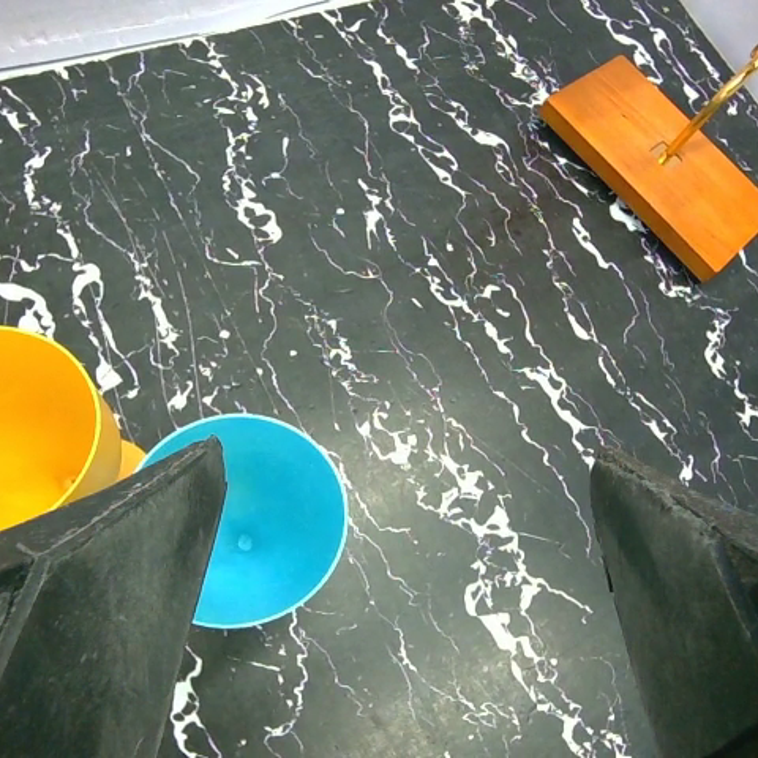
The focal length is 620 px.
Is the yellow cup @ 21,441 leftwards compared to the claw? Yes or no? yes
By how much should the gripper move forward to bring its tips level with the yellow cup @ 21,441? 91 millimeters
